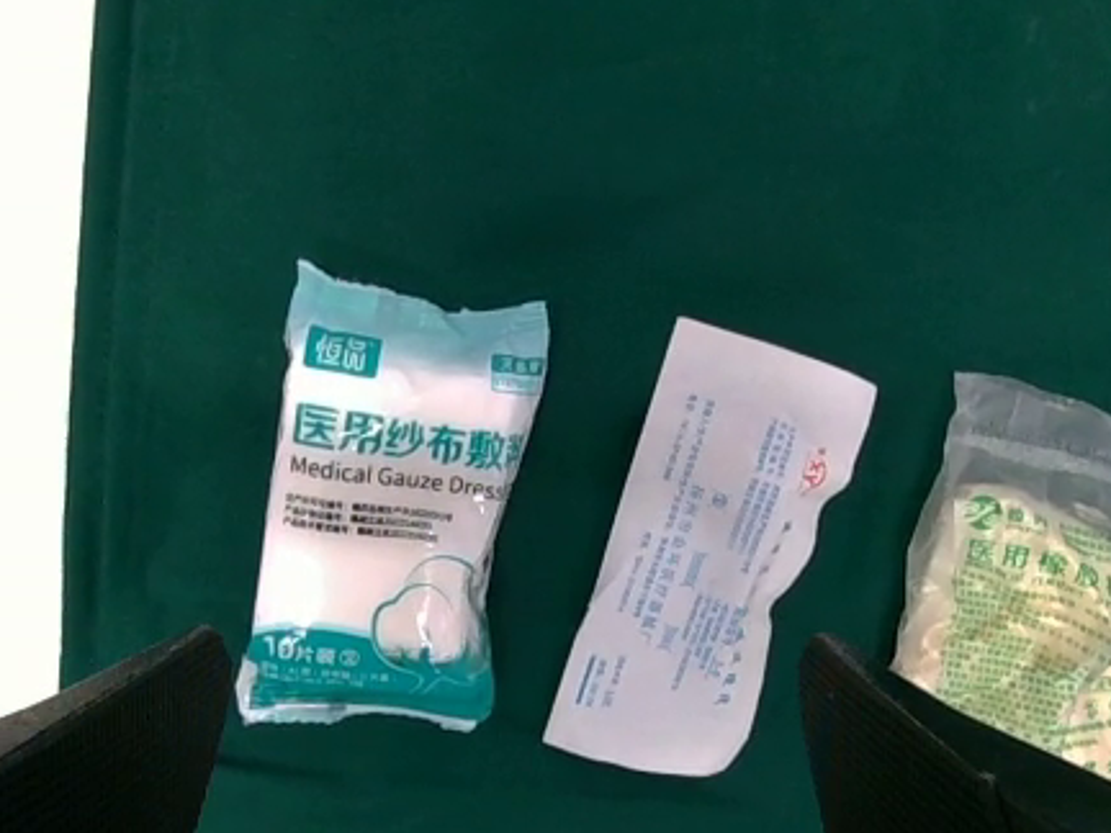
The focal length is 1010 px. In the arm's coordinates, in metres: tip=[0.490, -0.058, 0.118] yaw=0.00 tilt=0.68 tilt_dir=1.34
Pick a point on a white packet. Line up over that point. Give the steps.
White packet: pixel (754, 428)
Where the gripper would land: (461, 532)
Error right in the image ≈ 0.071 m
Error up in the image ≈ 0.021 m
Image right, in the arm's axes = (cos(yaw), sin(yaw)) = (cos(0.00), sin(0.00)) = (1.000, 0.000)
Image up, in the arm's axes = (-sin(yaw), cos(yaw)) = (0.000, 1.000)
Move = error right × image right + error up × image up = 0.071 × (1.000, 0.000) + 0.021 × (0.000, 1.000) = (0.071, 0.021) m
New position = tip + move = (0.490, -0.058) + (0.071, 0.021) = (0.561, -0.037) m
Length of the move = √(0.071² + 0.021²) = 0.074 m
Lined up already (within 0.02 m)? 0.074 ≥ 0.02, so no
